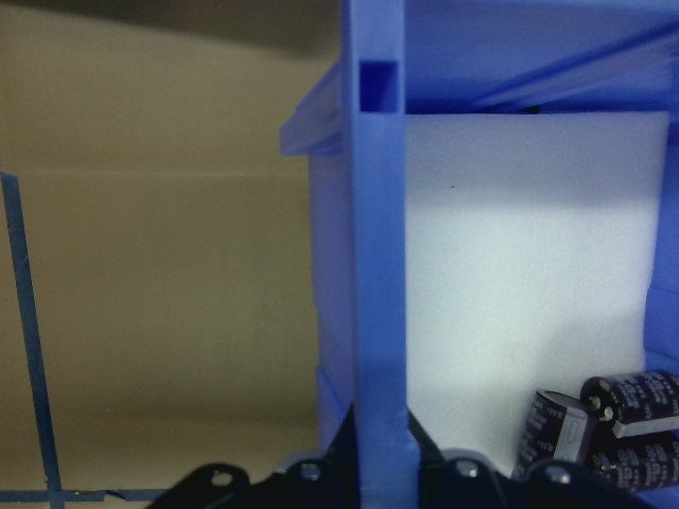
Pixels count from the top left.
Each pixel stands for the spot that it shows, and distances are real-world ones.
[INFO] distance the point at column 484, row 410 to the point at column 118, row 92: 274mm.
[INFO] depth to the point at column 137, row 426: 344mm.
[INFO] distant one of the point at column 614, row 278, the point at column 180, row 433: The point at column 180, row 433.
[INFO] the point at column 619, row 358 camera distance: 250mm.
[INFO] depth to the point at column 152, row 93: 294mm.
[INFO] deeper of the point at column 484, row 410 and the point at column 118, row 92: The point at column 118, row 92.
